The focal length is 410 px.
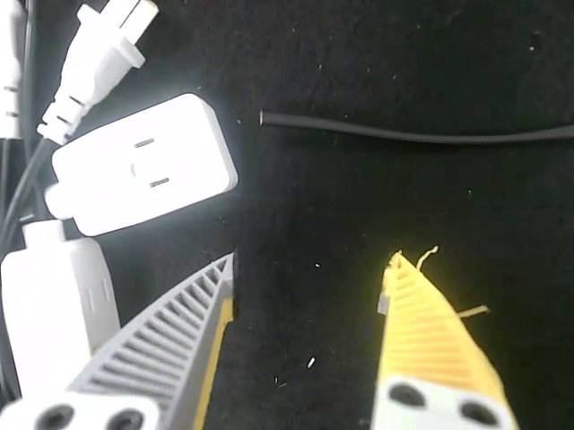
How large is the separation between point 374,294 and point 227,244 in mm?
56

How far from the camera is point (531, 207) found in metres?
0.147

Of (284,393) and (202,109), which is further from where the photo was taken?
(284,393)

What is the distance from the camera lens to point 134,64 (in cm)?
13.3

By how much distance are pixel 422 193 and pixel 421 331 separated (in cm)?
6.4

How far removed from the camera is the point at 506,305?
0.489 ft

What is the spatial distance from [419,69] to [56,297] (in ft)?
0.448

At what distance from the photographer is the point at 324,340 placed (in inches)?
5.80

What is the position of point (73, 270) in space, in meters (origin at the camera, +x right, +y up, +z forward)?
(-0.059, -0.018, 0.118)

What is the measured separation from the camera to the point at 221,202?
0.469 ft

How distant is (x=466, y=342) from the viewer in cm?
9.0

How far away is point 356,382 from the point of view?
5.86 inches

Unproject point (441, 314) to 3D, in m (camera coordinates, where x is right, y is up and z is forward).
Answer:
(0.040, -0.025, 0.099)

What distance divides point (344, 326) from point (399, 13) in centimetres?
11.1

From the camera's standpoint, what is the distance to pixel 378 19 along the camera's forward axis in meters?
0.141

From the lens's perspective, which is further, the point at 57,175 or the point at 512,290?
the point at 512,290

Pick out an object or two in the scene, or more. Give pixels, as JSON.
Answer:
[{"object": "black cable", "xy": [413, 134]}]

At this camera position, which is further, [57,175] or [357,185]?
[357,185]
